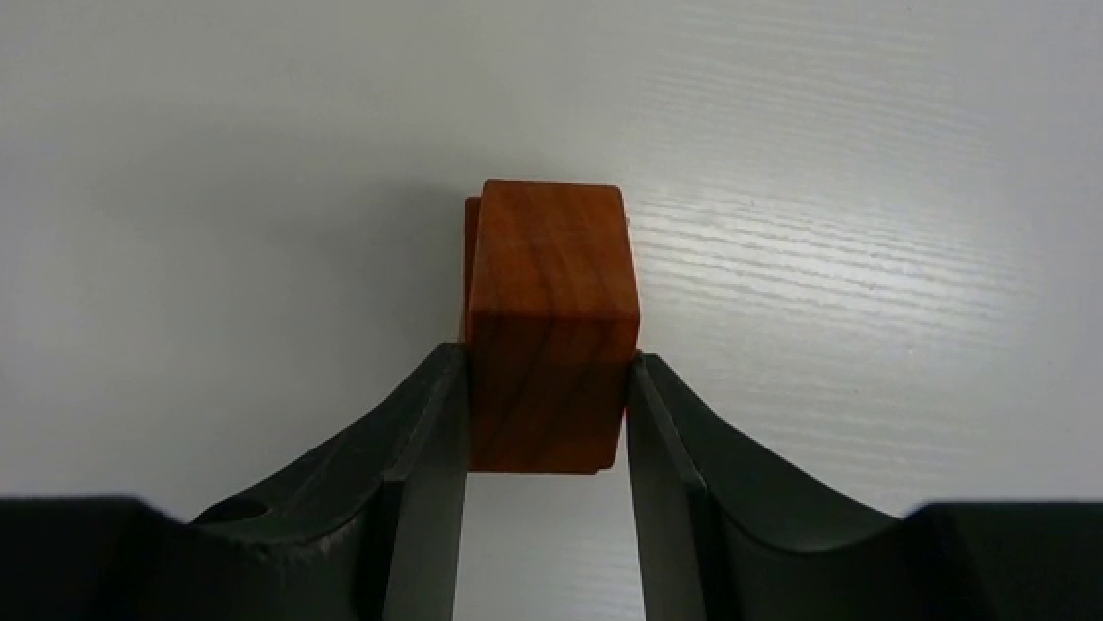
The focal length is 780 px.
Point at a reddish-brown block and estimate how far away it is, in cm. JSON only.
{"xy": [550, 334], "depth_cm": 13.8}
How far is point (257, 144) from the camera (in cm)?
27.2
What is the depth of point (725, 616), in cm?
6.5
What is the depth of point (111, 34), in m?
0.273
